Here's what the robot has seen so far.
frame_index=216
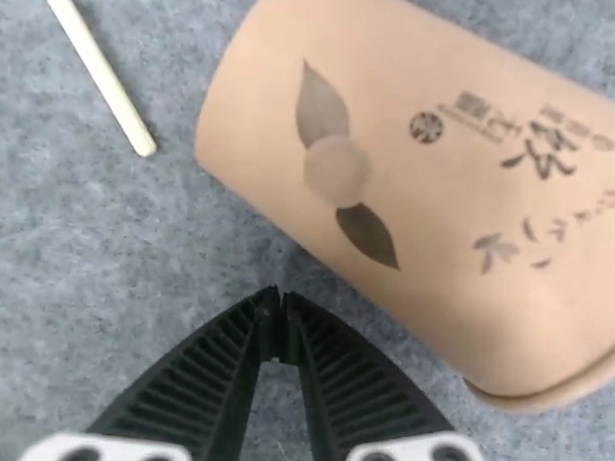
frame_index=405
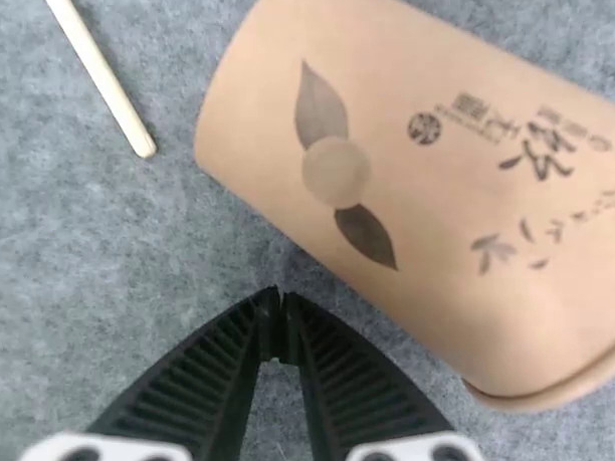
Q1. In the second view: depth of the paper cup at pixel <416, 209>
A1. Roughly 0.080 meters

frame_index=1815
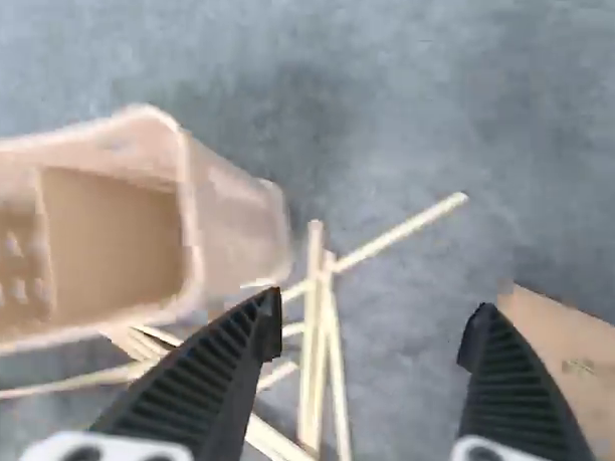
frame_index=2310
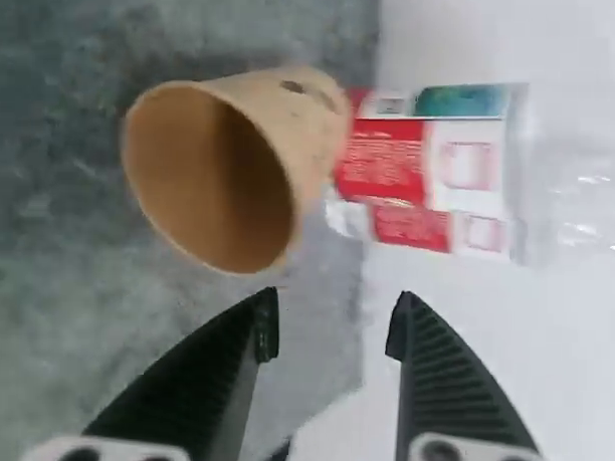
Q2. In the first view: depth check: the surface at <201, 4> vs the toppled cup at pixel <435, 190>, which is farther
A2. The surface at <201, 4>

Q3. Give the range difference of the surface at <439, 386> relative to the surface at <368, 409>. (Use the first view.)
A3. Roughly 0.057 meters

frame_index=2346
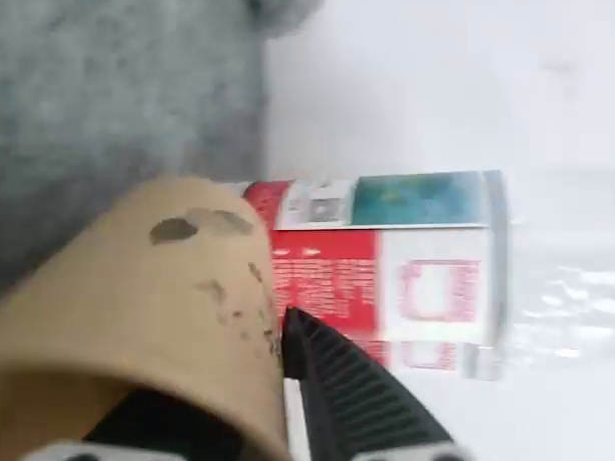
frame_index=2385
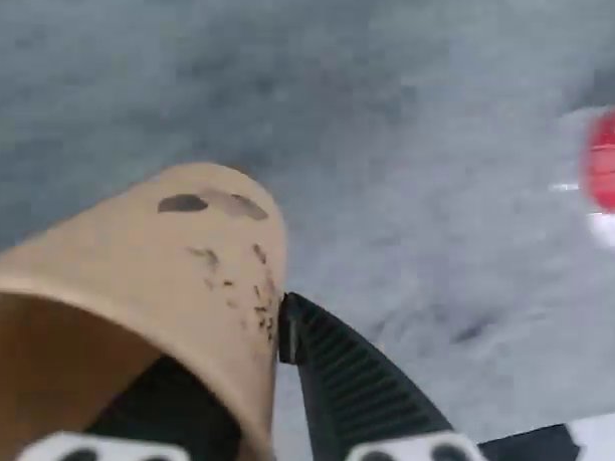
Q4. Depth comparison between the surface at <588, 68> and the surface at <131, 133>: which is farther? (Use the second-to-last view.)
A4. The surface at <588, 68>

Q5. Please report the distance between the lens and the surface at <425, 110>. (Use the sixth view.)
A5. Roughly 0.253 meters

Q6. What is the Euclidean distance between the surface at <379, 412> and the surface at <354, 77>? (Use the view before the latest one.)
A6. Roughly 0.230 meters

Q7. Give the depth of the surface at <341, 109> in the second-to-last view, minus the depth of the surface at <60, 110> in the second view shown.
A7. 0.154 meters

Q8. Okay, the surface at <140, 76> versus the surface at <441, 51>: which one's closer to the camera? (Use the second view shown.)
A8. The surface at <441, 51>

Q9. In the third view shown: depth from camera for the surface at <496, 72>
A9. Roughly 0.290 meters

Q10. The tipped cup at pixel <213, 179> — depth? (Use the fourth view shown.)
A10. Roughly 0.204 meters

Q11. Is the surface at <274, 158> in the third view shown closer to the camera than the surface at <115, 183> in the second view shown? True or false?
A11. False

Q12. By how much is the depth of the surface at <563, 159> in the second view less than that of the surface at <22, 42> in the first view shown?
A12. 0.052 meters

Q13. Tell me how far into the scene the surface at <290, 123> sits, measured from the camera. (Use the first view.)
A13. Roughly 0.083 meters

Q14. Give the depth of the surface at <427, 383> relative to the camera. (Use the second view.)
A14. Roughly 0.141 meters

